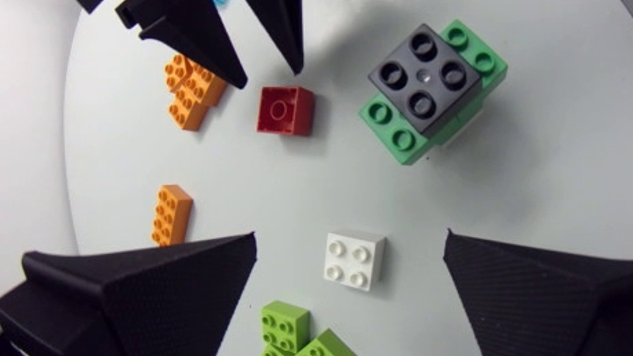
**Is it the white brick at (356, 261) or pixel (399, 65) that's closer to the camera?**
Pixel (399, 65)

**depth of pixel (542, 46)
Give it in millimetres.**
~136 mm

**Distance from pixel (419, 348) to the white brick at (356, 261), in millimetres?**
~79 mm

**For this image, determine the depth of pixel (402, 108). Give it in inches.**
~4.2 in

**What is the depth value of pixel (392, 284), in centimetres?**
~18.9 cm

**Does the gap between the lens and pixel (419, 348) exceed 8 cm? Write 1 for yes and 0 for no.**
1

